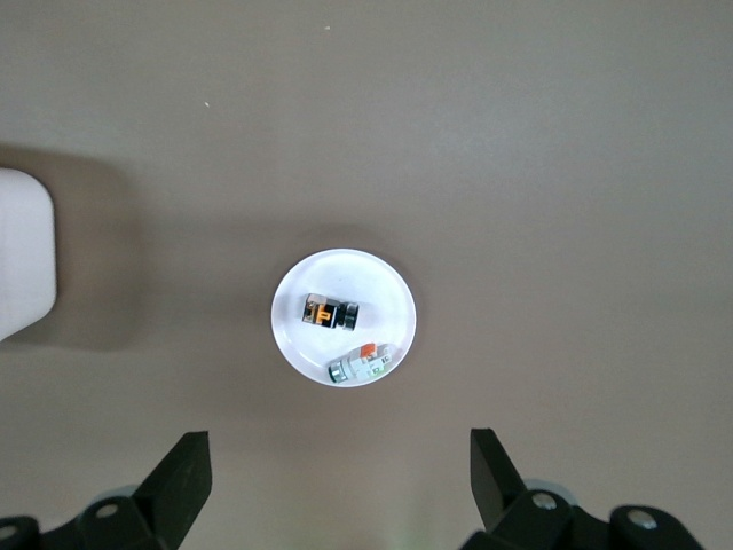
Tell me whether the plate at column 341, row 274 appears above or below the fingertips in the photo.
Above.
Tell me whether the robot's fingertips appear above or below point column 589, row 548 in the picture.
Above.
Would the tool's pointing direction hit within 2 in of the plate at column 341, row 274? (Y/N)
Y.
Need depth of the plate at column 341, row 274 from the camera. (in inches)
Around 22.4 in.
